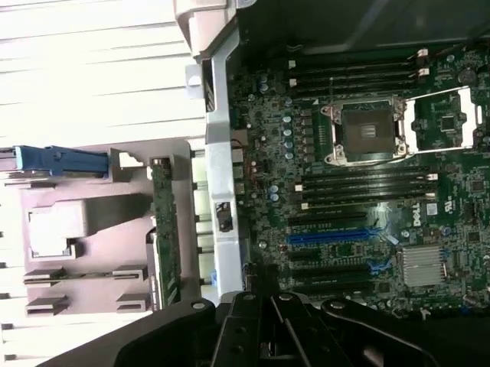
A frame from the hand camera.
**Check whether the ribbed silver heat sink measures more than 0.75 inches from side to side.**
Yes.

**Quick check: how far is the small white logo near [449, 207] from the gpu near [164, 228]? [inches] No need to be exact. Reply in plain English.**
13 inches or so.

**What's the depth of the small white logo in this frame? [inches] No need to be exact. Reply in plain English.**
It's roughly 13 inches from the lens.

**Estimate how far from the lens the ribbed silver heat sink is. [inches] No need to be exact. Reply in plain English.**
Its depth is about 13 inches.

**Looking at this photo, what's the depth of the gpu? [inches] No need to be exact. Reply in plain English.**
Roughly 12 inches from the viewpoint.

